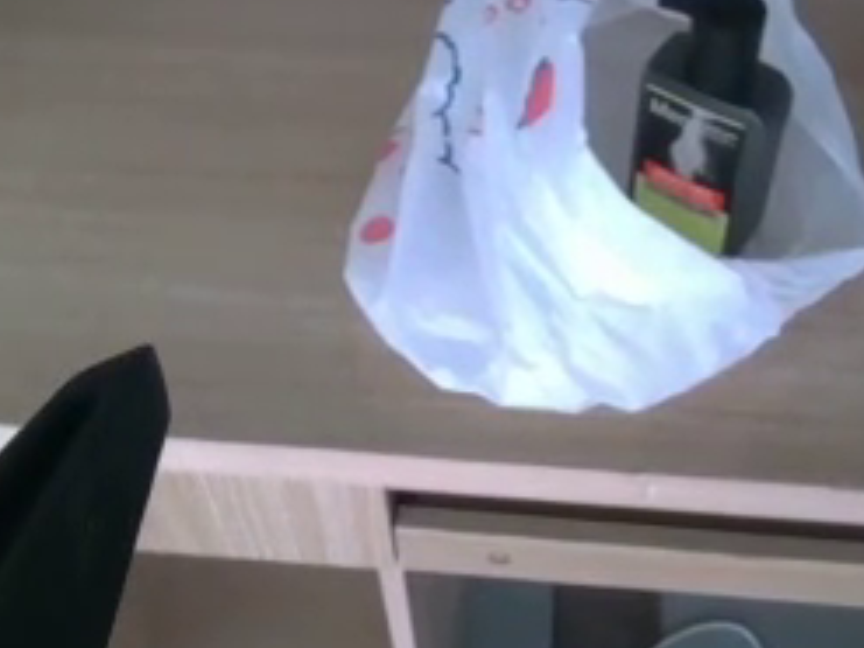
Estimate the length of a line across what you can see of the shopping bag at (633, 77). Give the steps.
Physical size ≈ 23.7 cm
Endpoints: (370, 188), (796, 9)
Apparent size = √((796 − 370)² + (188 − 9)²) = 462 px
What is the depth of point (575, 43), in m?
0.45
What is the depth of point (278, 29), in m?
0.68
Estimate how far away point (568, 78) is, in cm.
44.2
